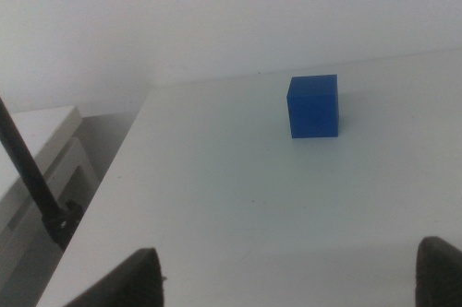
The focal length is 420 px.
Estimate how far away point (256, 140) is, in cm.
45.0
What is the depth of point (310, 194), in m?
0.362
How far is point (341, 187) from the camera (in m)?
0.365
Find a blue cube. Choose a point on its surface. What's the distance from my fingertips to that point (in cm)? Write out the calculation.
Where the fingertips would meet: at (292, 275), depth ~ 11.9 cm
Blue cube: at (313, 105), depth ~ 40.9 cm
Ahead = object depth - fingertip depth = 40.9 - 11.9 = 29.0 cm
Right of the fingertips ~ 3.1 cm
Down from the fingertips ~ -9.1 cm
Straight-line distance = sqrt(ahead**2 + right**2 + down**2) = sqrt(29.0**2 + 3.1**2 + (-9.1)**2) = 30.6 cm
